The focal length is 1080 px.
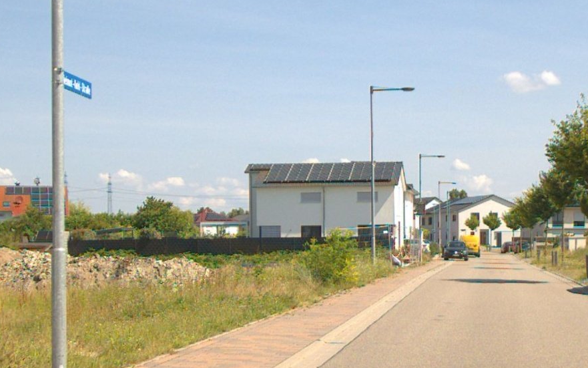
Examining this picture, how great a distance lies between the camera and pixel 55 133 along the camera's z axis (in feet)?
32.5

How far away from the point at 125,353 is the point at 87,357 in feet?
2.23

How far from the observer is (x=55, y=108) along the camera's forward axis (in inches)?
392

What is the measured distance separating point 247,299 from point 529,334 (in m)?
8.19

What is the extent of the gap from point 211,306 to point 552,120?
18.2m

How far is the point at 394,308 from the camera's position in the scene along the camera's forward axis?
2321cm

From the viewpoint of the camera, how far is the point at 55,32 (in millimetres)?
10011

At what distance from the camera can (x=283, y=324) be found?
18.4 m

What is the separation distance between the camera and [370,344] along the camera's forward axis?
15.3 metres

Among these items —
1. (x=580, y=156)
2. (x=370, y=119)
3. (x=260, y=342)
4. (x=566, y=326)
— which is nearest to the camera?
(x=260, y=342)

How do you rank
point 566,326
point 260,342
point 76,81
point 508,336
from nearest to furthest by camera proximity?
point 76,81 → point 260,342 → point 508,336 → point 566,326

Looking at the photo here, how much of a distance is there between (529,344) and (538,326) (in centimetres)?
307

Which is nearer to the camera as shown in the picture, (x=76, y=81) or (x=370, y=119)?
(x=76, y=81)

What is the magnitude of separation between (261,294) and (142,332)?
8.86 meters

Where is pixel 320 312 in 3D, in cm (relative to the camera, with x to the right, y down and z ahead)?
(54, 246, 2168)

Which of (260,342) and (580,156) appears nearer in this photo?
(260,342)

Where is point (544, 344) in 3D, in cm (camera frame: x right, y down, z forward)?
(368, 224, 1561)

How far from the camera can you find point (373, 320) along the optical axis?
63.8ft

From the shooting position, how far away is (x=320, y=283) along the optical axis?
95.0ft

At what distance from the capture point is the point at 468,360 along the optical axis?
13585 millimetres

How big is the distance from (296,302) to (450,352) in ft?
30.2

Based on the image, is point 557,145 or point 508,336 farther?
point 557,145

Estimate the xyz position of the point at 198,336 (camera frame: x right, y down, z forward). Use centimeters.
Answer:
(-139, 212, 1572)
